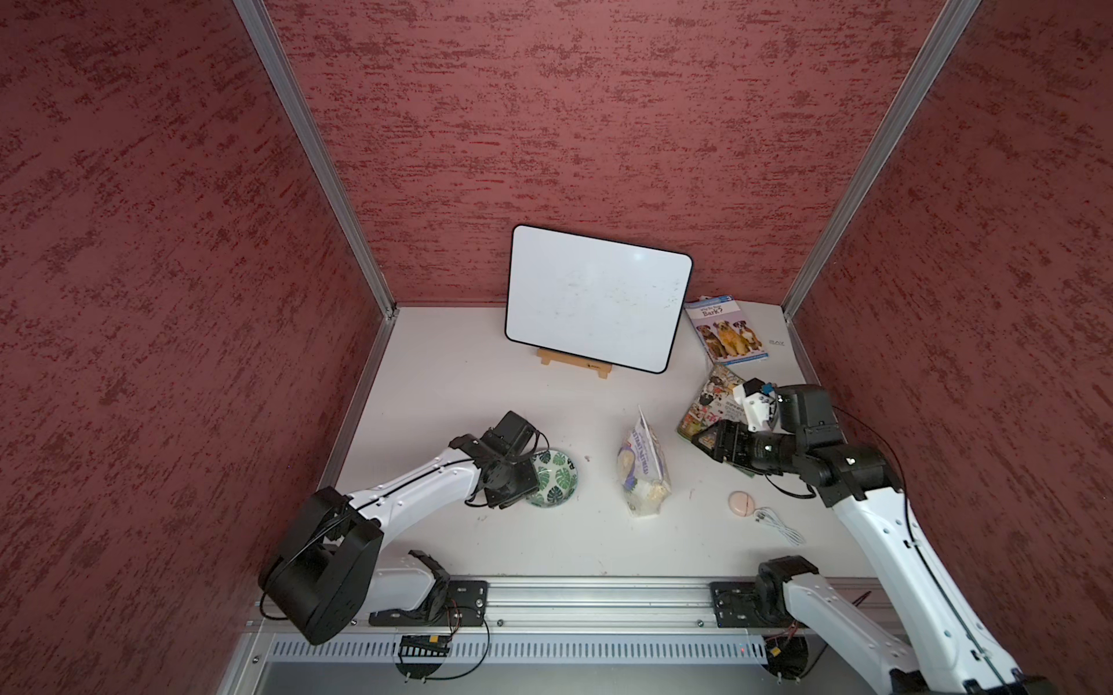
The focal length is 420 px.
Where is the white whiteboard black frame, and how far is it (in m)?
(614, 306), 0.975 m
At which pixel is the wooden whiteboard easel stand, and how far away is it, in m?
(604, 370), 1.051 m
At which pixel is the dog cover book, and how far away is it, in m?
(728, 338), 1.131 m
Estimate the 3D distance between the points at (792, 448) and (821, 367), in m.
0.654
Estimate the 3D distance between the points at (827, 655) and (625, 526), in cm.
38.5
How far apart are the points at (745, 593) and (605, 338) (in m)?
0.568
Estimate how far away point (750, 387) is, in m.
0.700
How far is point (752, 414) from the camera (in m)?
0.676
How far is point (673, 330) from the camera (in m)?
0.973
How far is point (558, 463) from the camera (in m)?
0.895
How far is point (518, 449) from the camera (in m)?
0.717
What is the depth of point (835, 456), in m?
0.505
